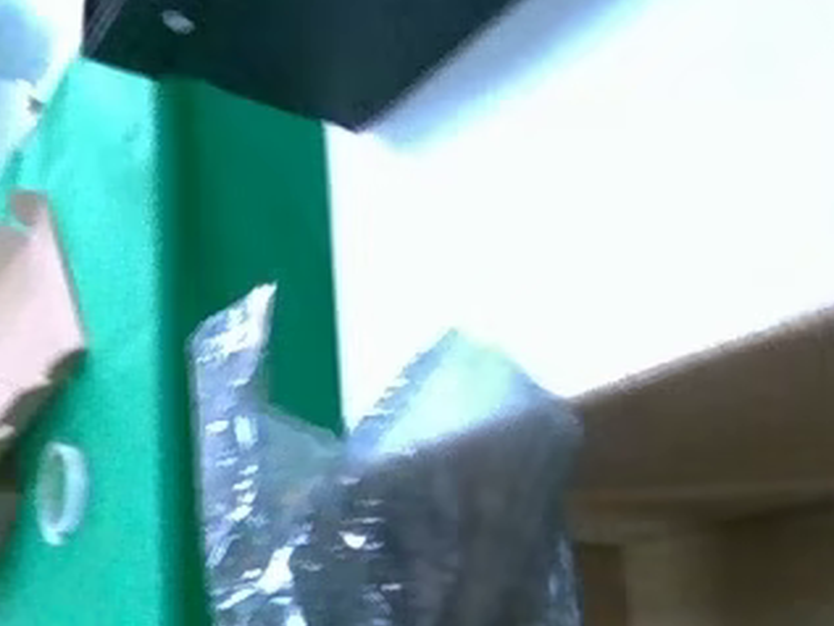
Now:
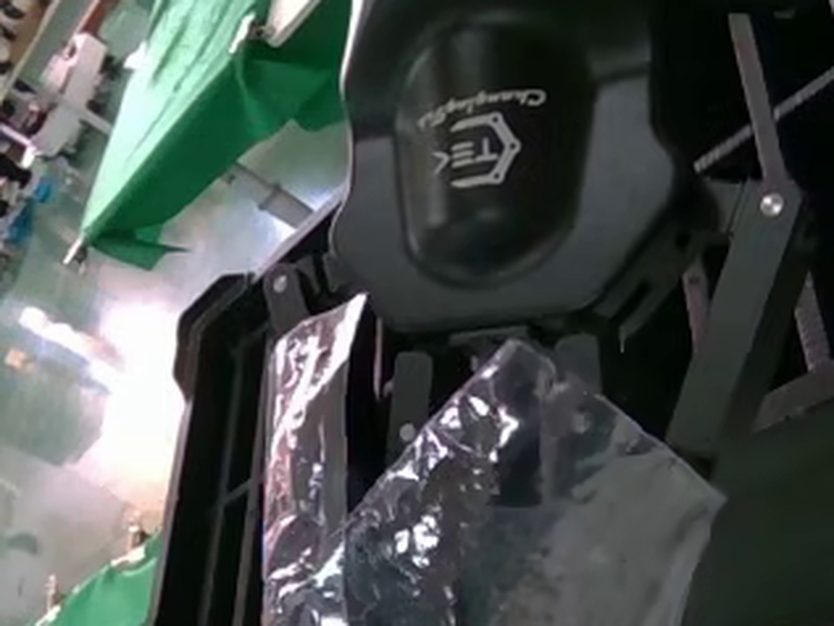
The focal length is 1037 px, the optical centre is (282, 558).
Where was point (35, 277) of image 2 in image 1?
out of view
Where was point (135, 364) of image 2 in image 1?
out of view
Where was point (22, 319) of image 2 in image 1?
out of view
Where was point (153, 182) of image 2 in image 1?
out of view
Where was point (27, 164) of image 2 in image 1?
out of view
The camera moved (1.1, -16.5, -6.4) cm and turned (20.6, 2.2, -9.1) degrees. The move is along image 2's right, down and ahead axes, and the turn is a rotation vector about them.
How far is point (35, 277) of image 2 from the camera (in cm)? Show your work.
Match in image 1: out of view, so can't triangulate
Estimated depth ≈ 570.0 cm
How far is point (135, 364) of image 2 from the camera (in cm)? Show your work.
Match in image 1: out of view, so can't triangulate
Estimated depth ≈ 377.6 cm
